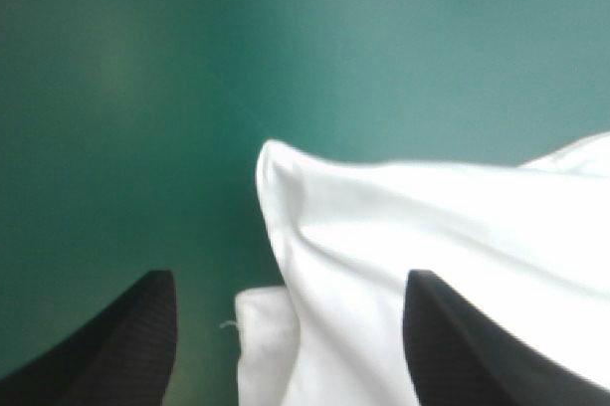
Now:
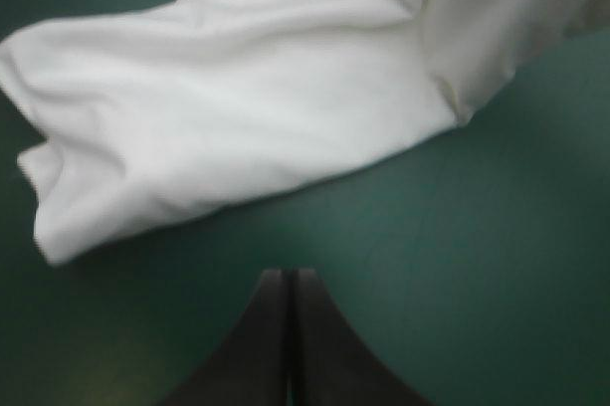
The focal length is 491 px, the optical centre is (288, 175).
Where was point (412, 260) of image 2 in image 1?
out of view
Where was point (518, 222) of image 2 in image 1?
out of view
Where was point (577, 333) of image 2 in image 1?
out of view
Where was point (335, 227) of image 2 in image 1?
out of view
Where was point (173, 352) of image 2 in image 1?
out of view
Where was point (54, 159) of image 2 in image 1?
[269, 312]
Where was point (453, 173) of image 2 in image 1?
out of view
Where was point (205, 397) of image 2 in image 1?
on the gripper
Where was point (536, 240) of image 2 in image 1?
out of view
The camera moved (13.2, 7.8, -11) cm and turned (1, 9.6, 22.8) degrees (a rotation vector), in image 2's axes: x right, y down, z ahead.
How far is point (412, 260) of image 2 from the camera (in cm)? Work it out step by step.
In image 1: out of view, so can't triangulate
Depth: about 31.8 cm
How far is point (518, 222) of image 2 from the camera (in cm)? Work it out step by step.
In image 1: out of view, so can't triangulate
Depth: about 32.1 cm
